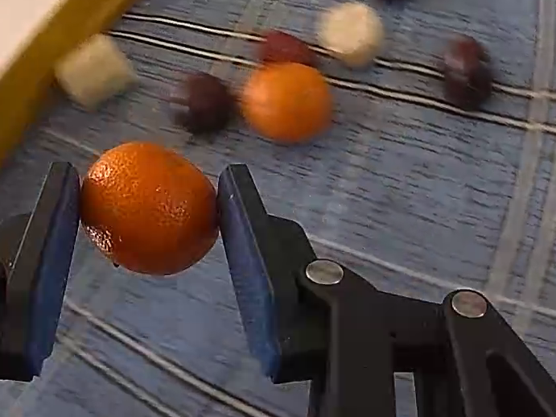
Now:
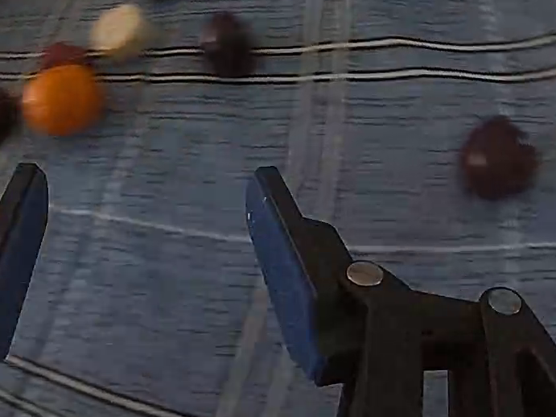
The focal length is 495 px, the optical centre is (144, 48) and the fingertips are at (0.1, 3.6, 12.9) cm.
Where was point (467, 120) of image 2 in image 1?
out of view
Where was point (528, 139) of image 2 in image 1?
out of view
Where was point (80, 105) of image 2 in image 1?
[309, 110]
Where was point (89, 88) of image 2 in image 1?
[320, 92]
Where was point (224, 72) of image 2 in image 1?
[456, 102]
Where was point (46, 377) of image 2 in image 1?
[231, 405]
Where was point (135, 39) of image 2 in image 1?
[370, 45]
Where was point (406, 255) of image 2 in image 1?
out of view
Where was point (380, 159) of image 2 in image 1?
out of view
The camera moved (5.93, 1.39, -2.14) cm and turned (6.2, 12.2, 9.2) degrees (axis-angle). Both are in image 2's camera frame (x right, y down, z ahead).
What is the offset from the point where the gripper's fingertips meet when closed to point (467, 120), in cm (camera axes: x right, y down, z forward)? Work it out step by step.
In image 1: out of view, so can't triangulate
Depth by eye ≈ 15.6 cm
Right of the camera ≈ 12.2 cm
Down from the camera ≈ 2.7 cm
Offset = (right, down, depth) − fingertips = (12.2, 2.7, 15.6) − (0.1, 3.6, 12.9) = (12.1, -0.9, 2.7) cm
Between the fingers? no
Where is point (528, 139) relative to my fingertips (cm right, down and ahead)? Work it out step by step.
In image 1: out of view, so can't triangulate
Depth by eye ≈ 13.9 cm
Right of the camera ≈ 14.1 cm
Down from the camera ≈ 3.4 cm
Offset = (right, down, depth) − fingertips = (14.1, 3.4, 13.9) − (0.1, 3.6, 12.9) = (14.0, -0.2, 1.0) cm
Between the fingers? no
